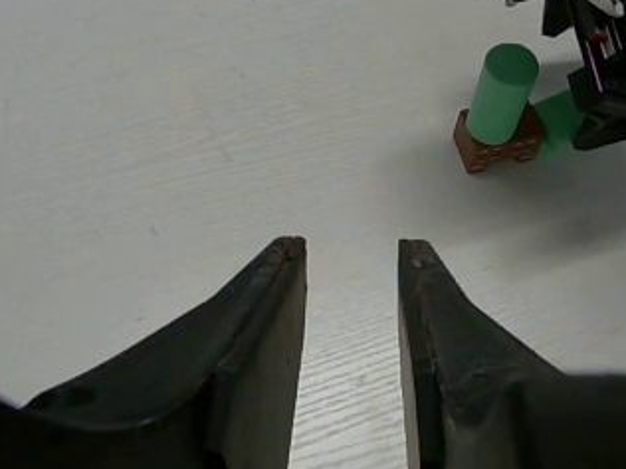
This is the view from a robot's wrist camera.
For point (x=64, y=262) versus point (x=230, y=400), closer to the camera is point (x=230, y=400).
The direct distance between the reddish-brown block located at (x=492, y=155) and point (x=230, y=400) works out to 389 millimeters.
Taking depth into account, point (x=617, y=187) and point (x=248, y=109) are 236 millimeters apart.
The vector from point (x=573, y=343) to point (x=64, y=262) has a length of 287 millimeters.
